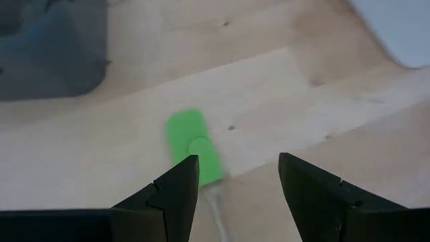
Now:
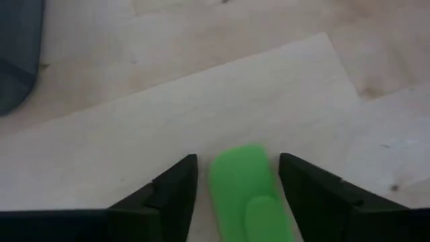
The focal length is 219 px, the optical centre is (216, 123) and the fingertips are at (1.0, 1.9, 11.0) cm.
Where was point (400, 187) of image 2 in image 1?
[331, 136]
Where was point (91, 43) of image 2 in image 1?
[137, 49]
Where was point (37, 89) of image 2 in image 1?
[105, 77]
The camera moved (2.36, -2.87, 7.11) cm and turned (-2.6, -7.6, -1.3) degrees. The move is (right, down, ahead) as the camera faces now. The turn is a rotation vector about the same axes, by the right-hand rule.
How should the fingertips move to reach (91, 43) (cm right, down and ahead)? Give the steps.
In image 1: (137, 49)
Lens distortion: small
With the camera's turn undone = (137, 49) rotated by (2.6, 7.6, 1.3) degrees = (169, 39)
Disparity in x = 169 - 91 = 78 px
Pixels from centre = 169 - 216 = -47 px
Depth = (focal length · move right - pixels from centre · move ahead) / disparity = (219 · 2.36 - (-47) · 7.11) / 78 = (516.84 - (-334.17)) / 78 = 851.01 / 78 = 10.9 cm
Right of the camera = (x - centre x) · depth / focal length = (91 - 216) · 10.9 / 219 = -6.2 cm
Down from the camera = (y - centre y) · depth / focal length = (43 - 123) · 10.9 / 219 = -4.0 cm
From the fingertips = (right, down, depth) - fingertips = (-6.2, -4.0, 10.9) - (1.0, 1.9, 11.0) = (-7.2, -5.9, -0.1) cm
Between the fingers? no
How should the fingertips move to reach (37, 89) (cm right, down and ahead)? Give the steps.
In image 1: (105, 77)
Lens distortion: small
With the camera's turn undone = (105, 77) rotated by (2.6, 7.6, 1.3) degrees = (140, 67)
Disparity in x = 140 - 37 = 103 px
Pixels from centre = 140 - 216 = -76 px
Depth = (focal length · move right - pixels from centre · move ahead) / disparity = (219 · 2.36 - (-76) · 7.11) / 103 = (516.84 - (-540.36)) / 103 = 1057.2 / 103 = 10.3 cm
Right of the camera ≈ -8.6 cm
Down from the camera ≈ -1.7 cm
From the fingertips = (right, down, depth) - fingertips = (-8.6, -1.7, 10.3) - (1.0, 1.9, 11.0) = (-9.6, -3.6, -0.7) cm
Between the fingers? no
